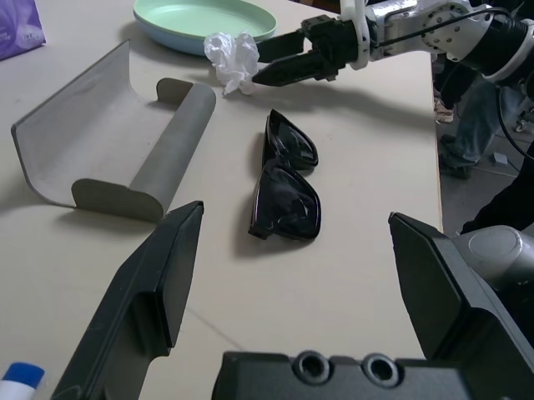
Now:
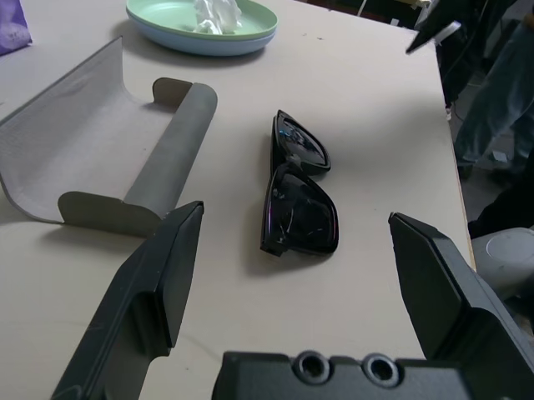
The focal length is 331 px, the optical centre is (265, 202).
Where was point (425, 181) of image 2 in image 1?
[406, 177]
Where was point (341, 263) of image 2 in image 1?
[321, 248]
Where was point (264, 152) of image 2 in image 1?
[257, 148]
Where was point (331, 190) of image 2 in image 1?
[316, 183]
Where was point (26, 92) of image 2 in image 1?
[41, 90]
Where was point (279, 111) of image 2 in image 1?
[273, 110]
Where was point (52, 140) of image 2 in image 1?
[66, 133]
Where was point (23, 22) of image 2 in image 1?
[38, 24]
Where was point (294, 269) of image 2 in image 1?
[279, 252]
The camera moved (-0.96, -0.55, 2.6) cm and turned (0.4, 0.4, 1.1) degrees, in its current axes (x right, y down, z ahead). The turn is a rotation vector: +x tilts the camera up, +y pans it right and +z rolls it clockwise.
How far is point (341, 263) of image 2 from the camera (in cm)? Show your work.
Match in image 1: (321, 248)
Lens distortion: small
Corrected for the turn = (321, 248) rotated by (-0.4, -0.4, -1.1) degrees = (320, 249)
Disparity in x = 320 - 341 = -21 px
Pixels from centre = 320 - 265 = 55 px
Depth = (focal length · move right - pixels from centre · move ahead) / disparity = (331 · (-0.96) - 55 · 2.6) / (-21) = (-317.76 - 143) / (-21) = -460.76 / (-21) = 21.9 cm
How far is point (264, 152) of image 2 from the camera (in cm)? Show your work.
Match in image 1: (257, 148)
Lens distortion: small
Corrected for the turn = (257, 148) rotated by (-0.4, -0.4, -1.1) degrees = (254, 151)
Disparity in x = 254 - 264 = -10 px
Pixels from centre = 254 - 265 = -11 px
Depth = (focal length · move right - pixels from centre · move ahead) / disparity = (331 · (-0.96) - (-11) · 2.6) / (-10) = (-317.76 - (-28.6)) / (-10) = -289.16 / (-10) = 28.9 cm
